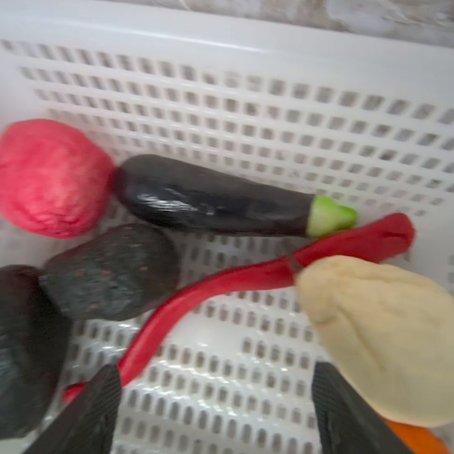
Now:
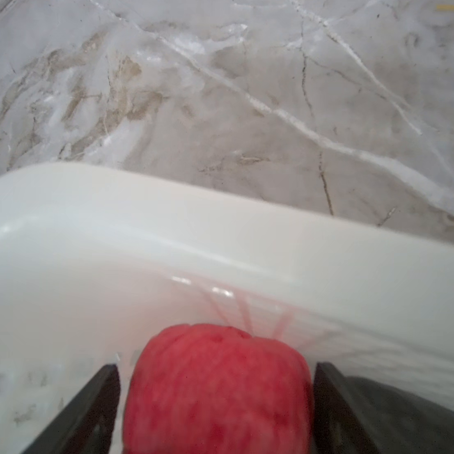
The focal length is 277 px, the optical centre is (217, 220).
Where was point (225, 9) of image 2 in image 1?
out of view
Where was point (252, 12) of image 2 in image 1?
out of view
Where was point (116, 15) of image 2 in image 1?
out of view
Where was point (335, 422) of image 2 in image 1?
on the gripper
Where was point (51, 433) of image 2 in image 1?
on the gripper
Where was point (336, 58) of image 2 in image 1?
out of view
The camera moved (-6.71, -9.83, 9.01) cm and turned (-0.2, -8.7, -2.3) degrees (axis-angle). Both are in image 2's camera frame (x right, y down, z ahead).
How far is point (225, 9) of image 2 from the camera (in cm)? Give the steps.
Same point in image 1: out of view, so can't triangulate
Depth by eye ≈ 18.3 cm
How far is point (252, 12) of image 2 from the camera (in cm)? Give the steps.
Same point in image 1: out of view, so can't triangulate
Depth by eye ≈ 17.8 cm
